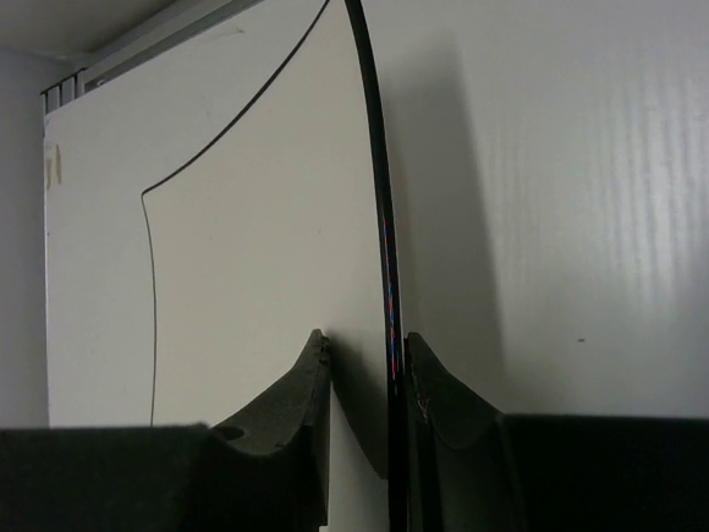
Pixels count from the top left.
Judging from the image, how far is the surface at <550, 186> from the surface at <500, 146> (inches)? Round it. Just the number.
1
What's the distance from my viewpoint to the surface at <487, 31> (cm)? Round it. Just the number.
17
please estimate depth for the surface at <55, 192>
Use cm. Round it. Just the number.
39
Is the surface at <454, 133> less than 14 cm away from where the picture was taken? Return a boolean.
false
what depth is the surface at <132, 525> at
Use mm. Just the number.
32
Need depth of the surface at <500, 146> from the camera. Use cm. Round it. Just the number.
16
